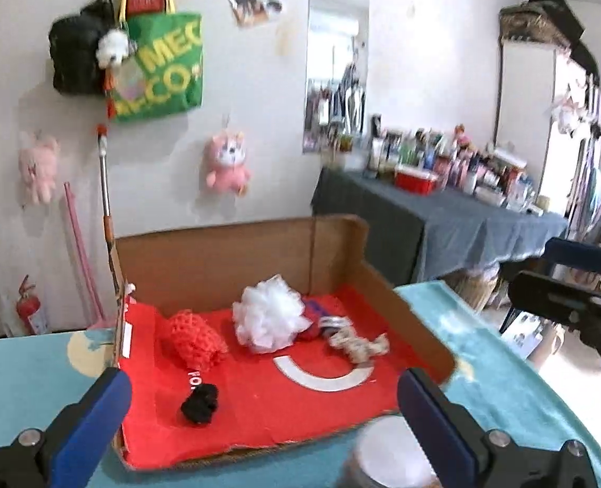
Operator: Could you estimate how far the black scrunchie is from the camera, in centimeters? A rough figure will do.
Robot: 28 cm
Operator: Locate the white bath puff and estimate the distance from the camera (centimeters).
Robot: (269, 319), 38 cm
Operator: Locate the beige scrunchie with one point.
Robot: (359, 347)
